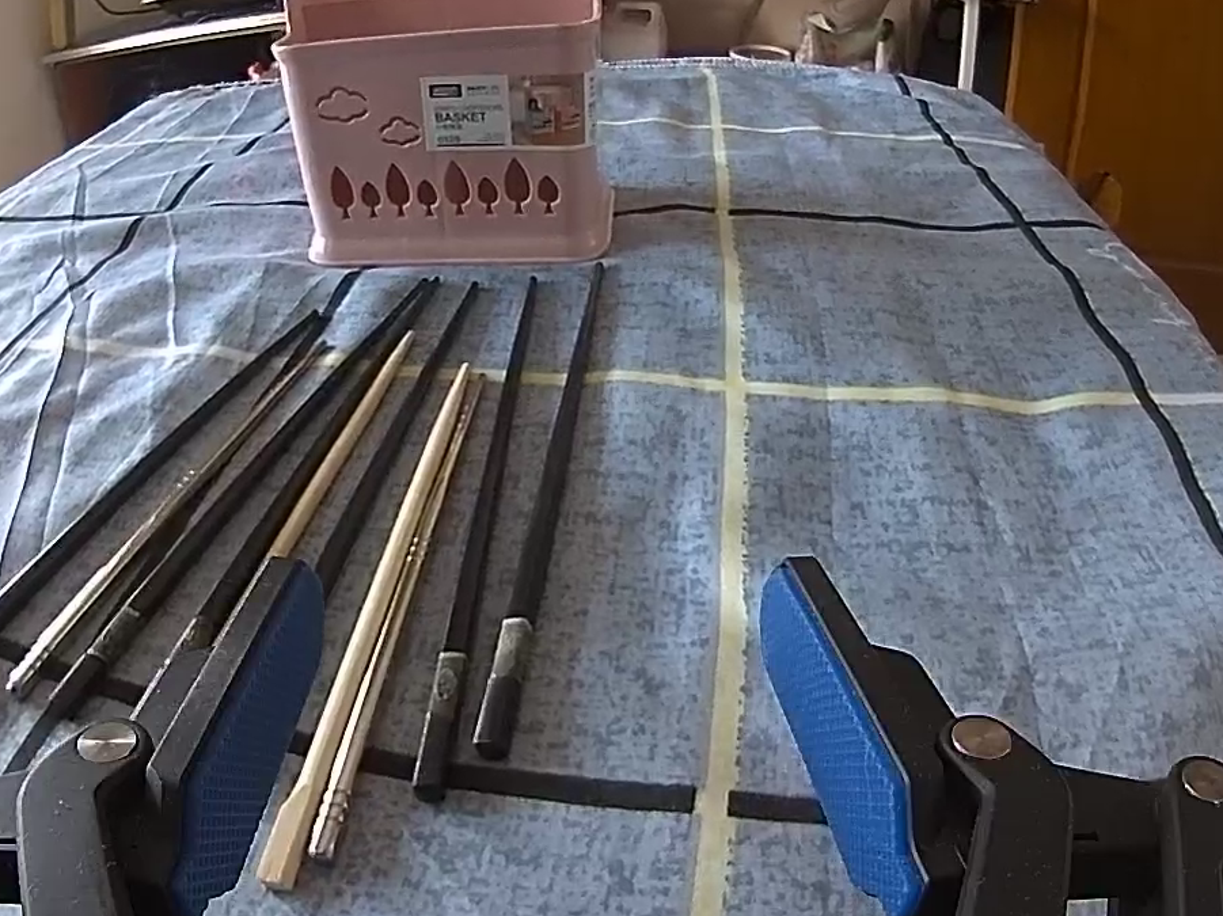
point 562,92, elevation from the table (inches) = 3
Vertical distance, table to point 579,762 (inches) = 0
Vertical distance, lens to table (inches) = 7
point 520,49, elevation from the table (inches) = 4
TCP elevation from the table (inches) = 3
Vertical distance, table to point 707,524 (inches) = 0
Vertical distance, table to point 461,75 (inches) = 3
